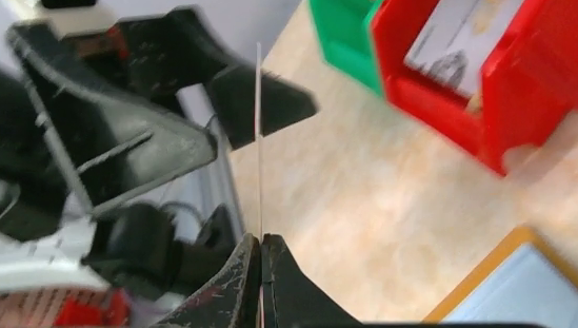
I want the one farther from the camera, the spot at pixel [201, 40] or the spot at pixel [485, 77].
spot at pixel [201, 40]
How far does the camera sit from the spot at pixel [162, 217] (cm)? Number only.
47.2
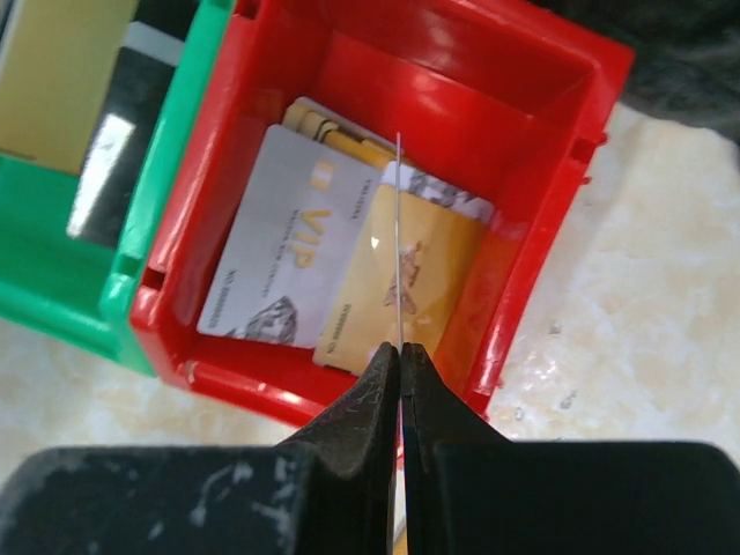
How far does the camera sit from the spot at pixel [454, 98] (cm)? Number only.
22.5
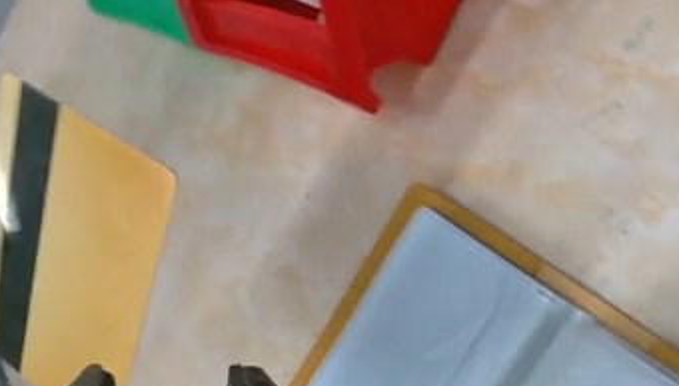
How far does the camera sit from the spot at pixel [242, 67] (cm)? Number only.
41.1
